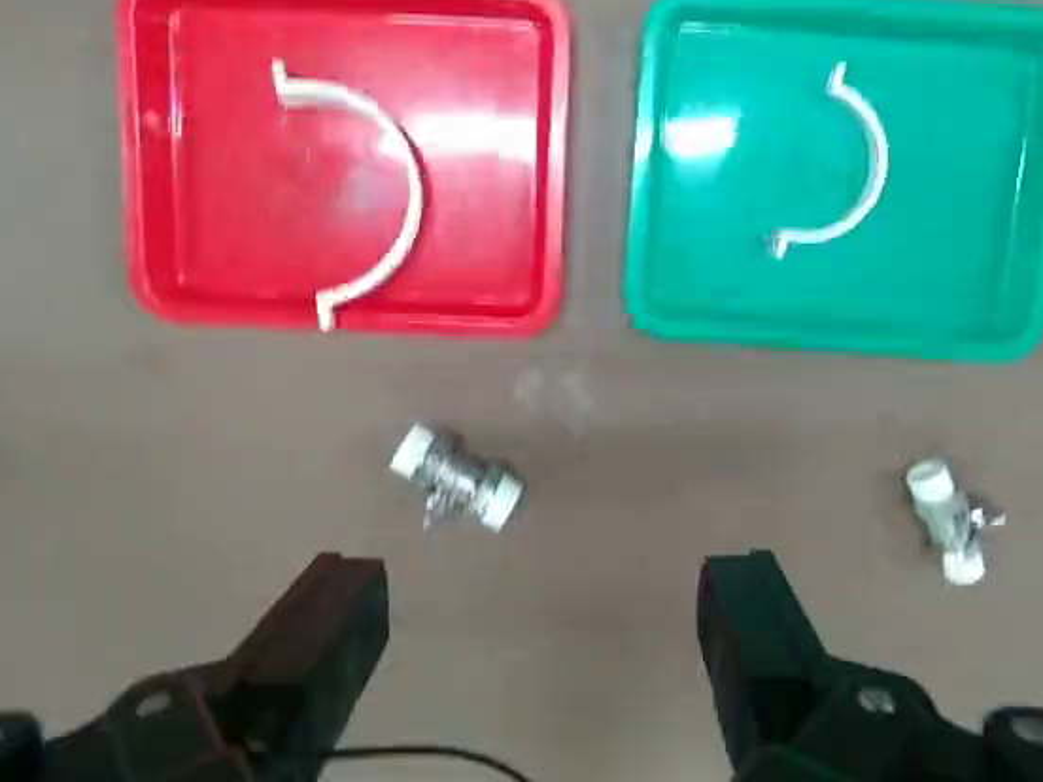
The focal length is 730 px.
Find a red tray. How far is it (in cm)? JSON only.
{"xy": [263, 201], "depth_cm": 57.4}
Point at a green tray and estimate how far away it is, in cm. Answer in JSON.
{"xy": [775, 91], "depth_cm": 56.3}
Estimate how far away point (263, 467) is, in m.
0.61
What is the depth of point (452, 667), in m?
0.64
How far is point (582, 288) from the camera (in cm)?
58.6
